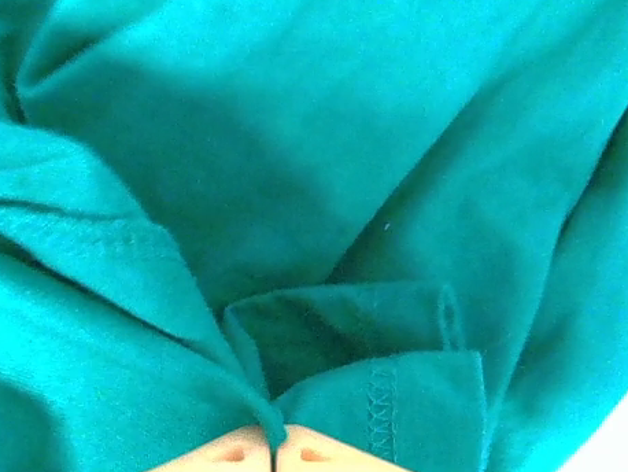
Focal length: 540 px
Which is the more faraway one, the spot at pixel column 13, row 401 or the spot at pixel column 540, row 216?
The spot at pixel column 540, row 216 sits farther back.

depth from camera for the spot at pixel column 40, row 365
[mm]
Maybe 98 mm.

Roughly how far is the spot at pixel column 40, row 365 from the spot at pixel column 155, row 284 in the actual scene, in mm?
Straight line: 27 mm.

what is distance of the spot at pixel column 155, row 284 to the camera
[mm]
It's 99 mm away.

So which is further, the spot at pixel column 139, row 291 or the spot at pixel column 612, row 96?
The spot at pixel column 612, row 96 is farther.

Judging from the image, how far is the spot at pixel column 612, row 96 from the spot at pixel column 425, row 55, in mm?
It comes to 48 mm.

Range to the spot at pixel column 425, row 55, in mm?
130 mm.

